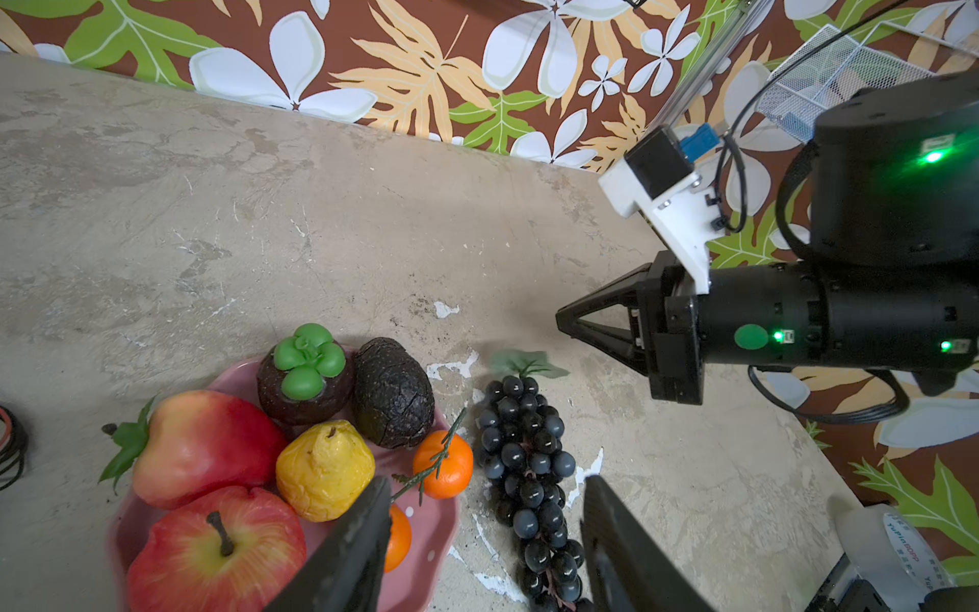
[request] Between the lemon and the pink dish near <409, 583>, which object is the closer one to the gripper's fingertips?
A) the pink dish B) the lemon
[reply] B)
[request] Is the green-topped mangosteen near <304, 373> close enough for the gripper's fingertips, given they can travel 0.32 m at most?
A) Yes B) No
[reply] A)
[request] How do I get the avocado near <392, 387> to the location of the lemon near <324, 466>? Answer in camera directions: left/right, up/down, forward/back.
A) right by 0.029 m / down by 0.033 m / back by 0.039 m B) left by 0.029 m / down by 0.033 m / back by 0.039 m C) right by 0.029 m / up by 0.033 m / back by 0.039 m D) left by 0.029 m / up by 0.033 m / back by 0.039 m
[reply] B)
